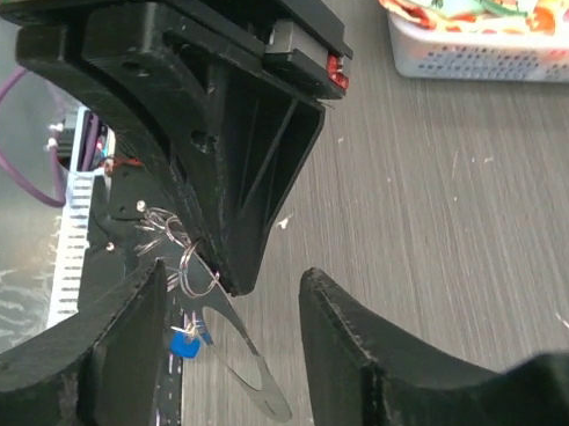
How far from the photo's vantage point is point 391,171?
0.562 metres

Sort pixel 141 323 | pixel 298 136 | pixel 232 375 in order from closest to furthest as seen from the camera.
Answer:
pixel 141 323 < pixel 298 136 < pixel 232 375

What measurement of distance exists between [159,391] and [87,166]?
0.247m

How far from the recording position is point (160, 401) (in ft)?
1.447

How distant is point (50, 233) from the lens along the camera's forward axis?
48.8cm

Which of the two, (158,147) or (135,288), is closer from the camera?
(135,288)

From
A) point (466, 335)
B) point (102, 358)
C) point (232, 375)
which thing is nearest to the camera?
point (102, 358)

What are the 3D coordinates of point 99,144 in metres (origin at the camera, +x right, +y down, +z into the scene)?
(-0.204, -0.076, 0.535)

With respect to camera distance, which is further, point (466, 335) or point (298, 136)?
point (466, 335)

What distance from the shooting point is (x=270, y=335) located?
0.476 meters

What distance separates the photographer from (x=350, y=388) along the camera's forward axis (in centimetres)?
8.3

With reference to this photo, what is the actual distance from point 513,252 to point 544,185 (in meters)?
0.094

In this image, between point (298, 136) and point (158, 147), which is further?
point (298, 136)

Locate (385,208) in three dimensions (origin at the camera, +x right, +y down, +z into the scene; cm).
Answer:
(10.5, -0.4, 54.3)

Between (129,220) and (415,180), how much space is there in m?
0.309

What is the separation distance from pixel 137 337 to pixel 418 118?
539 millimetres

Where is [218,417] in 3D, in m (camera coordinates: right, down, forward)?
(-0.059, 0.182, 0.442)

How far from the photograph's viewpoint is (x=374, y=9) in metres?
0.657

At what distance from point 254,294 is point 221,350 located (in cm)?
6.2

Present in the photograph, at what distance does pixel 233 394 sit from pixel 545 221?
37.4 cm

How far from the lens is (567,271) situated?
1.764ft

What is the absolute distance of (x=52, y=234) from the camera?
48.8 centimetres

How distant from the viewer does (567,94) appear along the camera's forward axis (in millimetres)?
633
